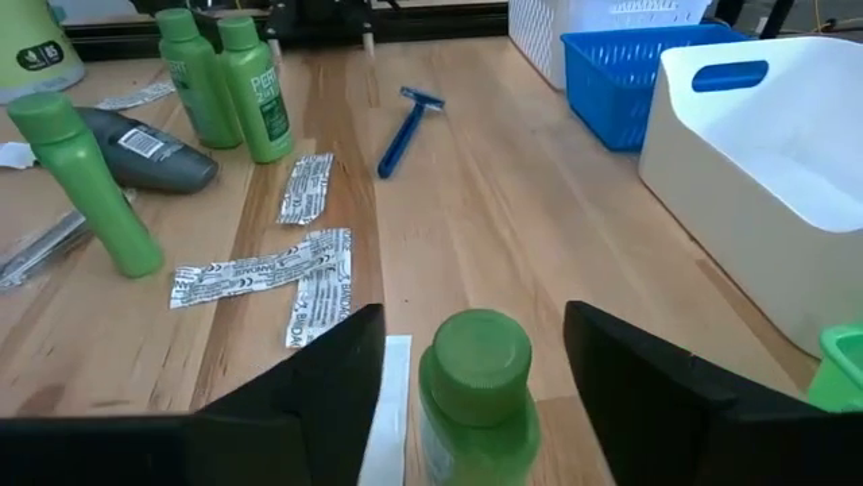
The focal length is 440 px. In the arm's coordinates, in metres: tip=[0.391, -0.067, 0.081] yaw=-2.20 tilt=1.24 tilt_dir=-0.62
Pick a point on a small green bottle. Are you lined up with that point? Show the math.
Small green bottle: at (247, 58)
Going straight down, the gripper lands at: (482, 317)
Gap right in the image ≈ -0.139 m
Gap up in the image ≈ 0.227 m
Image right, in the arm's axes = (cos(yaw), sin(yaw)) = (cos(-2.20), sin(-2.20)) = (-0.589, -0.808)
Image up, in the arm's axes = (-sin(yaw), cos(yaw)) = (0.808, -0.589)
Move = gap right · image right + gap up · image up = -0.139 · (-0.589, -0.808) + 0.227 · (0.808, -0.589) = (0.265, -0.021) m
New position = tip + move = (0.391, -0.067) + (0.265, -0.021) = (0.656, -0.088) m
Length of the move = √(0.265² + (-0.021)²) = 0.266 m
Lined up (within 0.02 m)? 0.266 ≥ 0.02, so no
